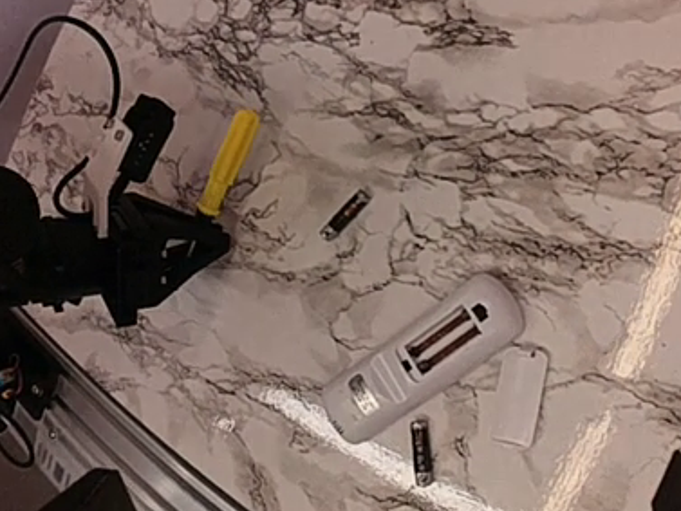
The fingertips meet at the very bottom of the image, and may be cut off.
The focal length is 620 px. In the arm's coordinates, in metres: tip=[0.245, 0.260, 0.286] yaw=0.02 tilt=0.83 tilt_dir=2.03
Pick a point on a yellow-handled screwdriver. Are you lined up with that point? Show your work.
Yellow-handled screwdriver: pixel (242, 129)
Where the gripper would land if it went straight down: (593, 394)
Gap right in the picture ≈ -0.228 m
Gap up in the picture ≈ 0.189 m
Picture right, in the arm's axes = (cos(yaw), sin(yaw)) = (cos(0.02), sin(0.02)) = (1.000, 0.020)
Picture up, in the arm's axes = (-sin(yaw), cos(yaw)) = (-0.020, 1.000)
Move = gap right × picture right + gap up × picture up = -0.228 × (1.000, 0.020) + 0.189 × (-0.020, 1.000) = (-0.232, 0.184) m
Target = tip + move = (0.245, 0.260) + (-0.232, 0.184) = (0.013, 0.444) m
Length of the move = √((-0.232)² + 0.184²) = 0.296 m
Lined up (within 0.02 m)? 0.296 ≥ 0.02, so no
